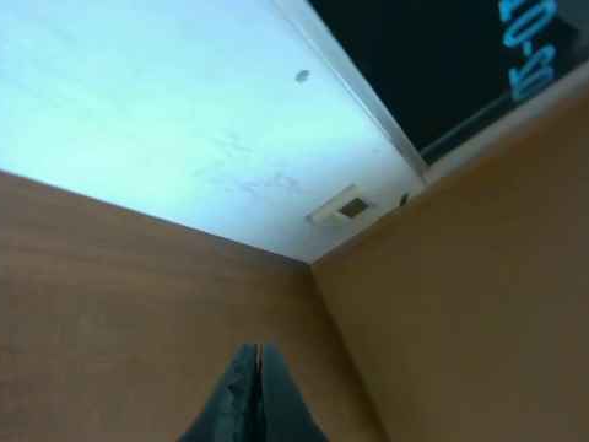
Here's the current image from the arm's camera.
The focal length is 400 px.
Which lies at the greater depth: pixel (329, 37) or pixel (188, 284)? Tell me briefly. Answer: Of the pair pixel (329, 37) and pixel (188, 284), the one farther out is pixel (188, 284).
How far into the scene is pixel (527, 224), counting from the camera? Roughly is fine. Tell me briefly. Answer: The distance between the lens and pixel (527, 224) is 0.90 m.
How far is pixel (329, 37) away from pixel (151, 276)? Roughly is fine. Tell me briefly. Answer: The vector from pixel (329, 37) to pixel (151, 276) has a length of 0.42 m.
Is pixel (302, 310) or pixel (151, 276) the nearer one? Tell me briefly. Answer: Of pixel (302, 310) and pixel (151, 276), the shallower in depth is pixel (151, 276).
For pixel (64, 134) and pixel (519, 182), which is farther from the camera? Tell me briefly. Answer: From the camera's viewpoint, the farther of pixel (64, 134) and pixel (519, 182) is pixel (519, 182).
